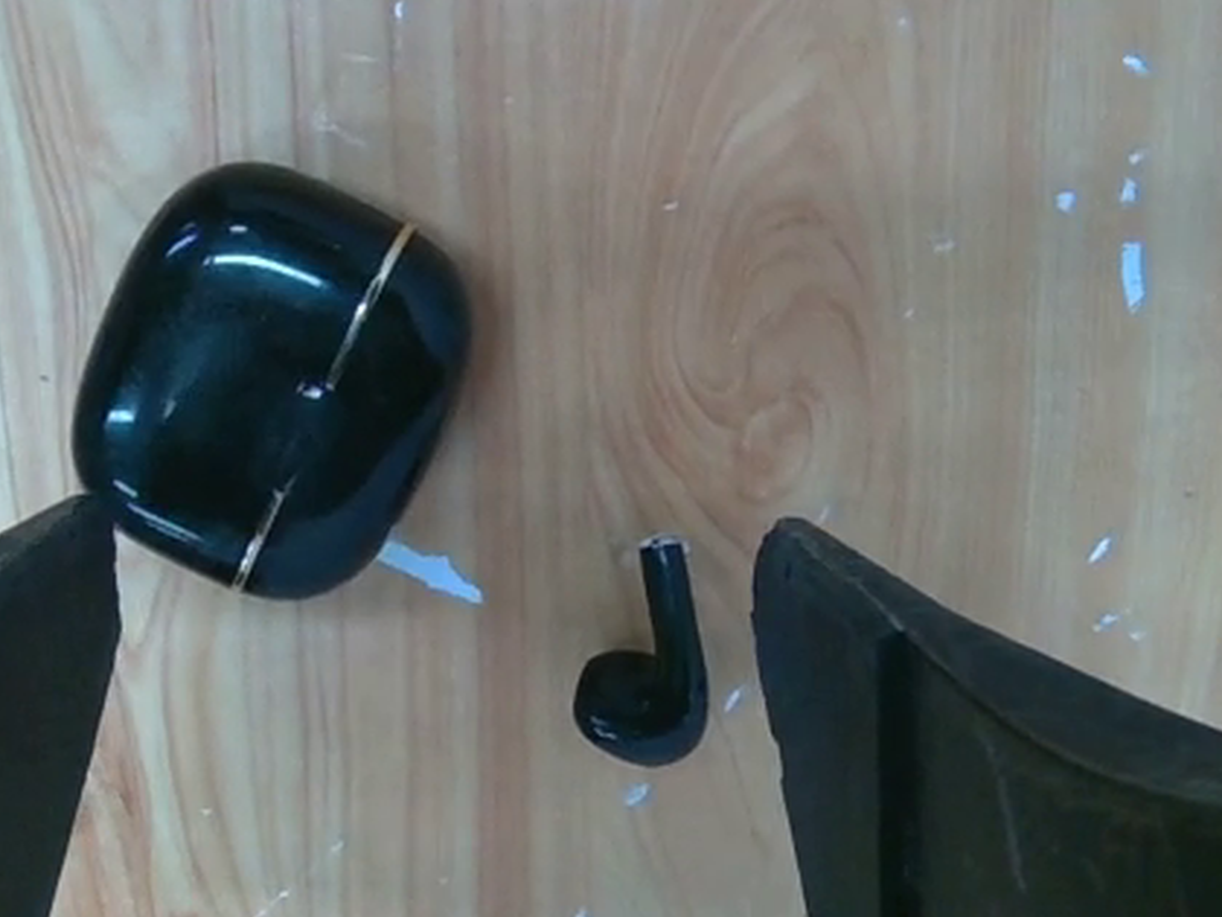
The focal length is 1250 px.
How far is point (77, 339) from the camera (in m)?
0.17
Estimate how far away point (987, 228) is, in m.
0.16
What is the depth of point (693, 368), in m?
0.17
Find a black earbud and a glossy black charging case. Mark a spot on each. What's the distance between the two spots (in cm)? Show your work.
Black earbud: pixel (644, 691), depth ≈ 17.0 cm
Glossy black charging case: pixel (283, 330), depth ≈ 14.8 cm
Difference in the image plane ≈ 6.6 cm
Depth difference = 17.0 − 14.8 = 2.2 cm
Distance = √(difference in the image plane² + depth difference²) = √(6.6² + 2.2²) = 7.0 cm
